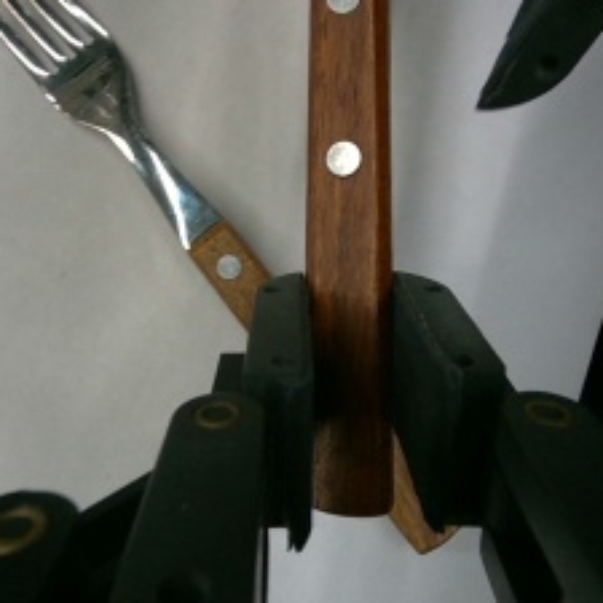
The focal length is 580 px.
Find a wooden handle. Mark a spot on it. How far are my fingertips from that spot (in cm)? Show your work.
Where the fingertips would meet: pixel (349, 320), depth ~ 11.4 cm
Wooden handle: pixel (349, 105), depth ~ 8.5 cm
Forward = object depth - fingertip depth = 8.5 - 11.4 = -2.9 cm
Right of the fingertips ~ -0.2 cm
Down from the fingertips ~ -3.3 cm
Total distance = sqrt(forward**2 + right**2 + down**2) = sqrt((-2.9)**2 + (-0.2)**2 + (-3.3)**2) = 4.4 cm
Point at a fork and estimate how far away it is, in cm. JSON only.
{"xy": [57, 41], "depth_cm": 16.2}
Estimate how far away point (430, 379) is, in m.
0.073
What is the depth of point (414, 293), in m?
0.086
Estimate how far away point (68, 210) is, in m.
0.163
